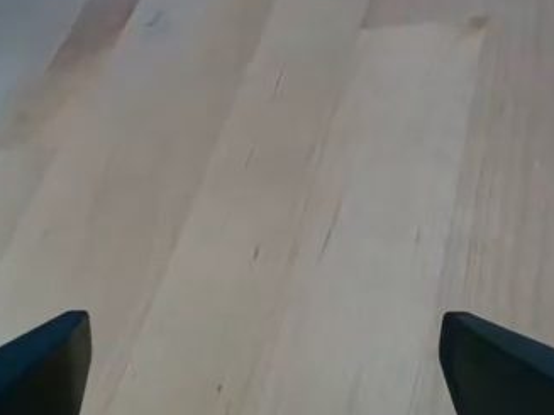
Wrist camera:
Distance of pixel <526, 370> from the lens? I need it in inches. 3.3 in
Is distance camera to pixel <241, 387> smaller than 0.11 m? no
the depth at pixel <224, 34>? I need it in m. 0.264 m
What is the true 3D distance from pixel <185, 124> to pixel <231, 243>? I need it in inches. 2.8 in
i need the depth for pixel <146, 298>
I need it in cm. 19.3 cm
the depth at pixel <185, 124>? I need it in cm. 23.9 cm
